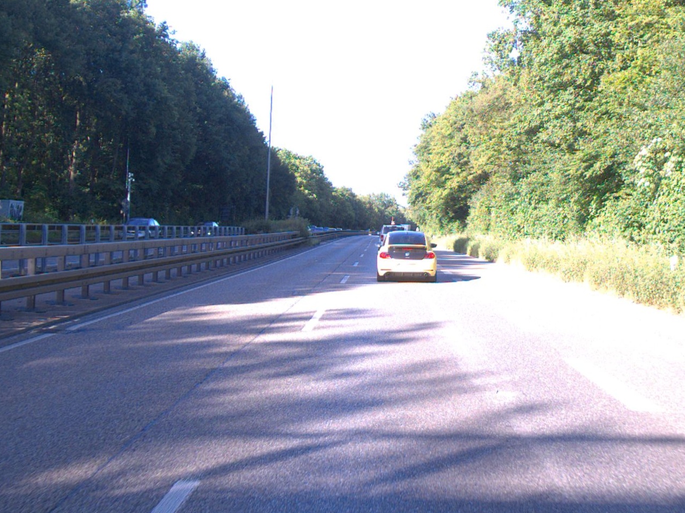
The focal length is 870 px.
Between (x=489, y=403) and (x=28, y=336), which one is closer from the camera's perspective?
(x=489, y=403)

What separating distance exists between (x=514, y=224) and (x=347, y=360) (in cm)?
4520

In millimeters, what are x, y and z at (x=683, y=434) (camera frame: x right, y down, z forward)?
(2618, 1309, 6564)

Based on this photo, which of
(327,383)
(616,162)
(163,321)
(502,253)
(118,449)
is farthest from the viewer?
(502,253)

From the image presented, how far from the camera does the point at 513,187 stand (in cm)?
5312

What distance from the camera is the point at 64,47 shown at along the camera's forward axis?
185 ft

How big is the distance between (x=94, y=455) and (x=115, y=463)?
0.86 ft

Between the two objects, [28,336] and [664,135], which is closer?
[28,336]

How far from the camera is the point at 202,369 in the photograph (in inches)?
384

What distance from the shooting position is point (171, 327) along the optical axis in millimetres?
13874

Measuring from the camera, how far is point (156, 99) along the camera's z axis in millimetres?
79767

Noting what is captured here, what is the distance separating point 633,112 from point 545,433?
932 inches

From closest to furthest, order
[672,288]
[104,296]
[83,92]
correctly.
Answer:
[672,288] → [104,296] → [83,92]

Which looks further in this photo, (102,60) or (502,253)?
(102,60)

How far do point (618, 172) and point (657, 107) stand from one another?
4505 millimetres

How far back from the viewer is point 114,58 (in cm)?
7058

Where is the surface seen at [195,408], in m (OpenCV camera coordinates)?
(-1.24, 1.24, 7.60)

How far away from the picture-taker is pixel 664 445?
6262 millimetres

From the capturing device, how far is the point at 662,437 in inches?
253

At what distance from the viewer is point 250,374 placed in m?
9.36

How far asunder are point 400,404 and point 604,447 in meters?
2.09

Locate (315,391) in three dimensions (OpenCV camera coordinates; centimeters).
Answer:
(-26, 123, 840)

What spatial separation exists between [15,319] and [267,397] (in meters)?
7.30
